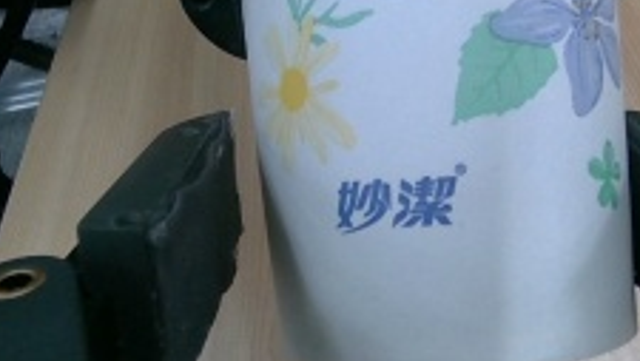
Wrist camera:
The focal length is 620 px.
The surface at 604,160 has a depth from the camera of 8.0cm.
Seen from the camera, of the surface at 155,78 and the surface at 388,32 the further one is the surface at 155,78.
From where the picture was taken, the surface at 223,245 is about 8.9cm away.
